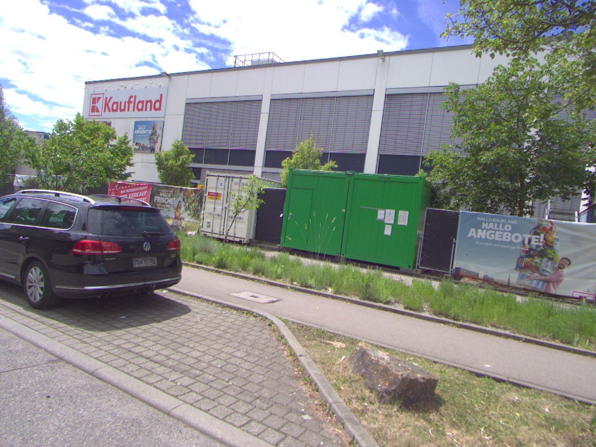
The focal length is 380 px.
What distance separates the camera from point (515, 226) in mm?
10505

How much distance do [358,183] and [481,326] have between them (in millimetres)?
7477

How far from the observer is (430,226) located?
1163 cm

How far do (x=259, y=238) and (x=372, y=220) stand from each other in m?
4.87

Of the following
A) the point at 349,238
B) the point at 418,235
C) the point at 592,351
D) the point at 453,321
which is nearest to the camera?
the point at 592,351

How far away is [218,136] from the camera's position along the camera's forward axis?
2828cm

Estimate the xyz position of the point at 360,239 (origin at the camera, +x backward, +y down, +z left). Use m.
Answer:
(-12.69, 0.52, -2.09)

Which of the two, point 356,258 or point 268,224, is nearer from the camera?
point 356,258

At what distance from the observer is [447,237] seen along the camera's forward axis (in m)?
11.4

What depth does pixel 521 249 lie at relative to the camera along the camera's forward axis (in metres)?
10.4

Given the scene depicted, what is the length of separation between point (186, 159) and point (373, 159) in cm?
1061

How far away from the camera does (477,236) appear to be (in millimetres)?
10973

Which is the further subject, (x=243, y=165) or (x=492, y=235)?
(x=243, y=165)

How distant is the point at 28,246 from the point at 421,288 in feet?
21.7

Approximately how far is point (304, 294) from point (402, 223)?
5.99m

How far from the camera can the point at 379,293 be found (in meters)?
7.02

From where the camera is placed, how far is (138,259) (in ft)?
17.0

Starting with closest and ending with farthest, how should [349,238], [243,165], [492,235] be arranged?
[492,235], [349,238], [243,165]

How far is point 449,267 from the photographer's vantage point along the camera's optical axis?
1136 centimetres

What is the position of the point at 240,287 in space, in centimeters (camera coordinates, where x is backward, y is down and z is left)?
(-718, 116, 107)

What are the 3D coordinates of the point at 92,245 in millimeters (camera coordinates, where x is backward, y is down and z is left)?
(-4637, 258, 2467)

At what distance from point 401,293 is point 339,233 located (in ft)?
19.9

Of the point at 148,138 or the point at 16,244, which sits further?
the point at 148,138
